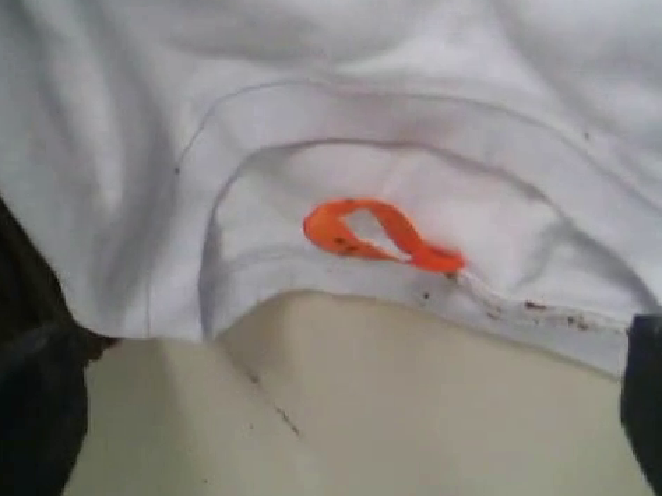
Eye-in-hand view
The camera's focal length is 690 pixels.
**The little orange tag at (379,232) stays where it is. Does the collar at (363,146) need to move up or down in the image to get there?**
Down.

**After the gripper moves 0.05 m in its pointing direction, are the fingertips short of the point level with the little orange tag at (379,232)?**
Yep.

